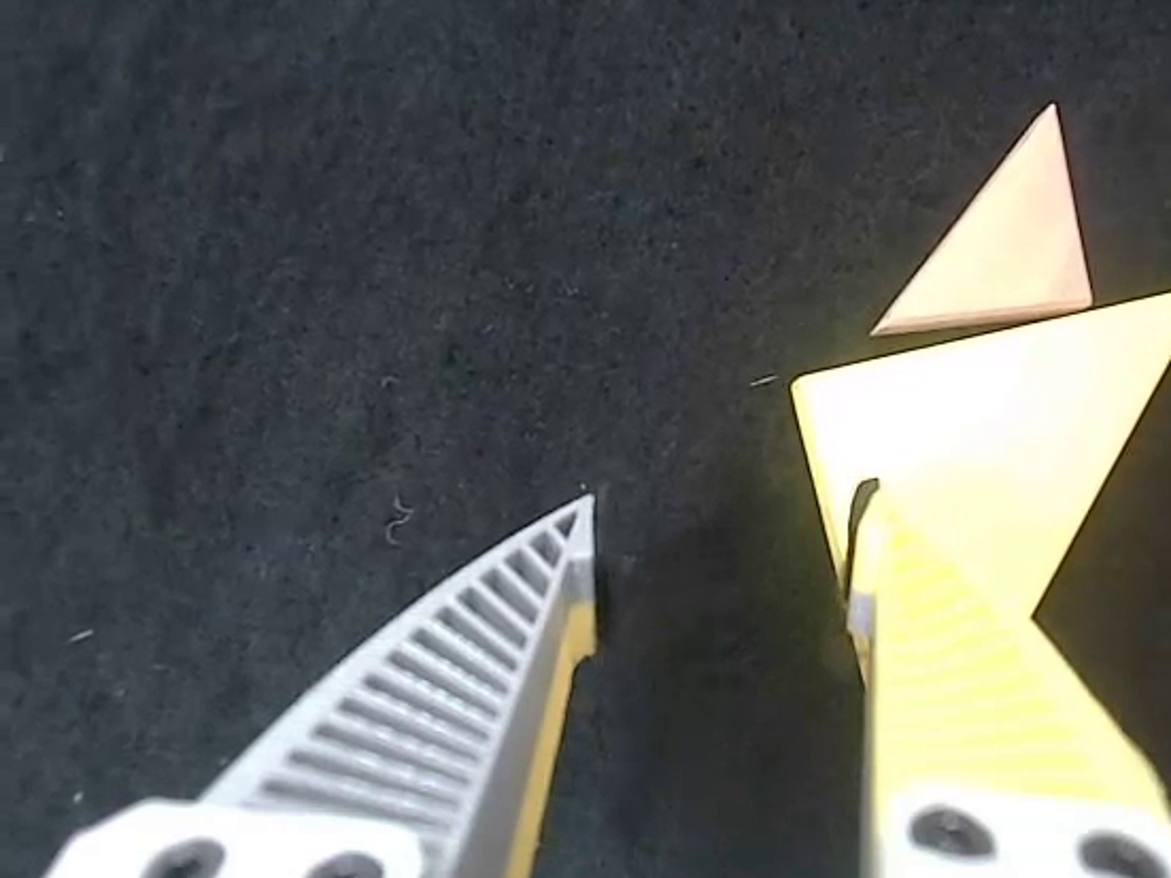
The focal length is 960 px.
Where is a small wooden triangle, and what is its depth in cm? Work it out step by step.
Pixel: (1004, 254)
Edge pixels: (960, 217), (1079, 309)
Size in the image = sqrt((1079 - 960)^2 + (309 - 217)^2) = 150 px
Actual size: about 2.5 cm
Depth = focal length * actual size / size in the image = 960 * 2.5 / 150 = 16.0 cm
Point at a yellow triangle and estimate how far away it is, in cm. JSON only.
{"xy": [999, 424], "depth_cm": 14.8}
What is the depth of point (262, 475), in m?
0.149
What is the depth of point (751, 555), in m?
0.150
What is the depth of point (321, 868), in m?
0.069
